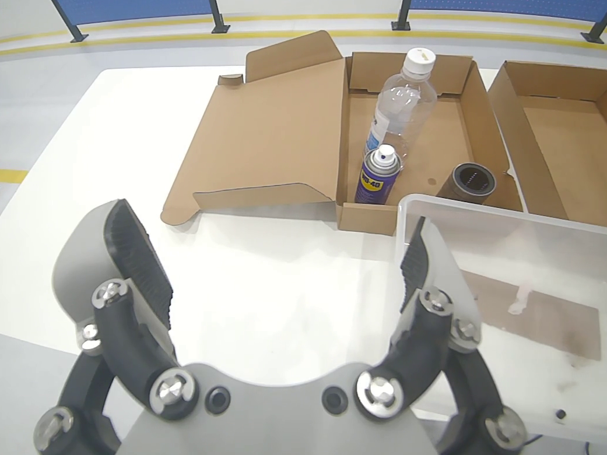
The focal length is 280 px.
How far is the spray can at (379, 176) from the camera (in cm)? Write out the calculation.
True size ≈ 4.1 cm
Opposite edges: (361, 168), (393, 183)
Size in the image = √((393 − 361)² + (183 − 168)²) = 35 px
Depth = focal length × true size ÷ size in the image = 280 × 4.1 ÷ 35 = 32.8 cm
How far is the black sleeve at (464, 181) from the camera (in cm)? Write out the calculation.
True size ≈ 5.5 cm
Opposite edges: (447, 178), (495, 187)
Size in the image = √((495 − 447)² + (187 − 178)²) = 49 px
Depth = focal length × true size ÷ size in the image = 280 × 5.5 ÷ 49 = 31.4 cm
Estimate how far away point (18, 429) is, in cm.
95.6
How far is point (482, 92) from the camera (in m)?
0.42
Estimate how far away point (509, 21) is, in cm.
194.2
